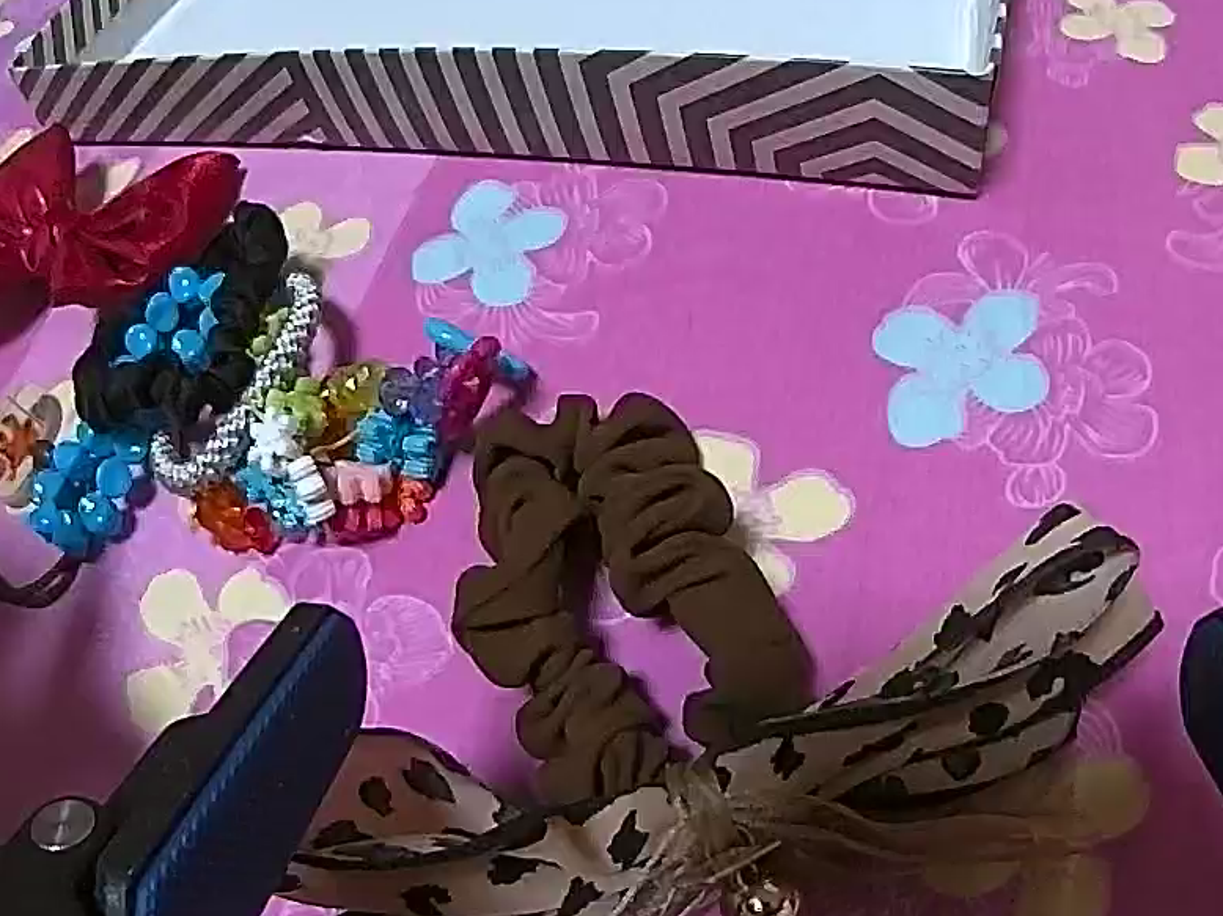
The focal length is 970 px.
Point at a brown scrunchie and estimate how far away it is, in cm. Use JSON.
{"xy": [579, 489], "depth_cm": 17.0}
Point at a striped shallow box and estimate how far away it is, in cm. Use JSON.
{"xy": [807, 121], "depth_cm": 21.2}
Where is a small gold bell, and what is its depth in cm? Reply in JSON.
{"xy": [763, 908], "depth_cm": 12.8}
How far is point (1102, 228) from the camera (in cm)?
21.4
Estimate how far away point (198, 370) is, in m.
0.189
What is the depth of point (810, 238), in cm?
22.0
